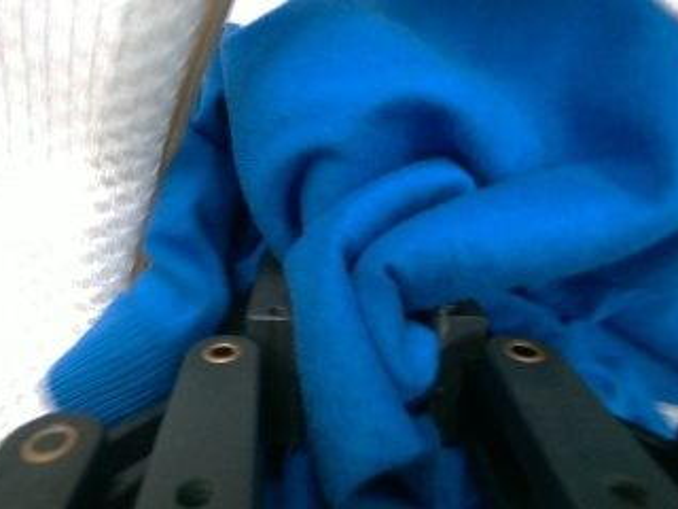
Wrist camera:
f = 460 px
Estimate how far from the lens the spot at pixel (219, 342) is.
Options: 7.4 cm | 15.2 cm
7.4 cm
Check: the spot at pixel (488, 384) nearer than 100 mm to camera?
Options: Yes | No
Yes
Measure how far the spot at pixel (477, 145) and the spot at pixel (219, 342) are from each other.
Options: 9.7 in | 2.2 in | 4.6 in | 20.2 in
2.2 in
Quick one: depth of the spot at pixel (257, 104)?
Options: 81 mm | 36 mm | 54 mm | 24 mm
81 mm
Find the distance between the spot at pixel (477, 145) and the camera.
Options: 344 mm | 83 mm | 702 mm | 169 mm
83 mm
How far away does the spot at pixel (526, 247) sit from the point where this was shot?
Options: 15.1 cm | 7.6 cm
7.6 cm
